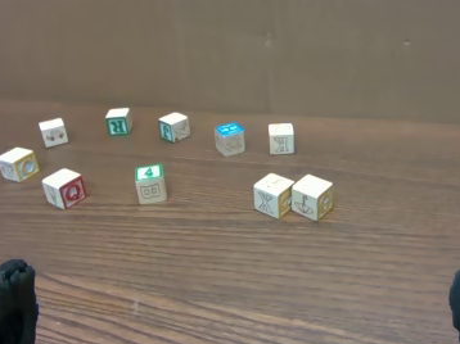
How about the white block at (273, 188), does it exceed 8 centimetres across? nope
